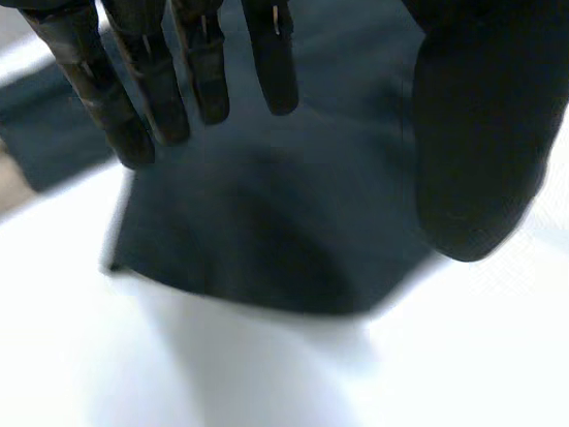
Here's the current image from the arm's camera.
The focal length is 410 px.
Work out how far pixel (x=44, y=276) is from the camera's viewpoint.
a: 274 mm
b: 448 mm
a
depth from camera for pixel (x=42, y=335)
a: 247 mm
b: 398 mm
a
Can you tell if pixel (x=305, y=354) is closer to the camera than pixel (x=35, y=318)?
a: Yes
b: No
a
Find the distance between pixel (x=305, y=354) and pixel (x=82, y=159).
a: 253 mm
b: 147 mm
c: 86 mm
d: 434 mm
a
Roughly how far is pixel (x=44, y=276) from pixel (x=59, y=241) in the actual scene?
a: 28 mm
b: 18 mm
a
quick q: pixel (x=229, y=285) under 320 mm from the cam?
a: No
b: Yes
b
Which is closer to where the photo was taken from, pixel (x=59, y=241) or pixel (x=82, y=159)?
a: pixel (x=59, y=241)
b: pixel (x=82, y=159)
a
